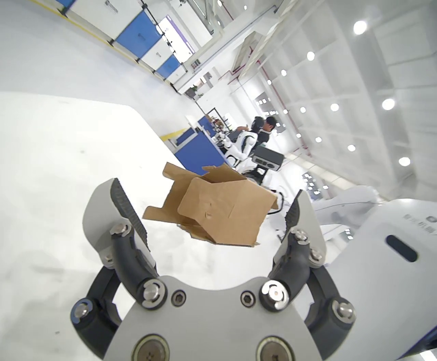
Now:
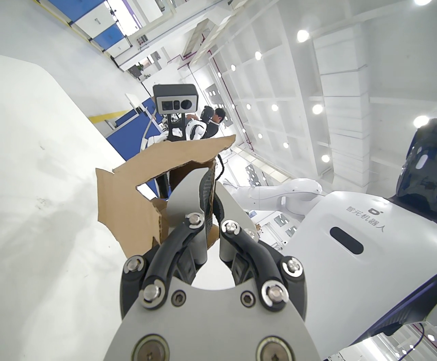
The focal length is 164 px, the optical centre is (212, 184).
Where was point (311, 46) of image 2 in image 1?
[371, 37]
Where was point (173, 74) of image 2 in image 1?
[224, 89]
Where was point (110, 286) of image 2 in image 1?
[183, 268]
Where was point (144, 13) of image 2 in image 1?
[196, 39]
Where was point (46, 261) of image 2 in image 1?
[146, 242]
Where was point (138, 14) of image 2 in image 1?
[191, 41]
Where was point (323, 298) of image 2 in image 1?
[374, 305]
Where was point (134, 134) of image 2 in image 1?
[193, 149]
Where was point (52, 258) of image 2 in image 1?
[149, 241]
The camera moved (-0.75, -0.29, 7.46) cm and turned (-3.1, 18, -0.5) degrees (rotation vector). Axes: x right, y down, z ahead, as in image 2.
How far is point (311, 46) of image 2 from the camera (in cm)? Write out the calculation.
In image 1: (371, 37)
Lens distortion: too large to triangulate
Estimated depth ≈ 308.5 cm
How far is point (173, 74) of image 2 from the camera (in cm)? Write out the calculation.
In image 1: (224, 89)
Lens distortion: small
With the camera's turn undone = (224, 89) rotated by (3.1, -18, 0.5) degrees = (172, 74)
Disparity in x = 172 - 173 = -1 px, too small to triangulate
Estimated depth ≈ 613.7 cm
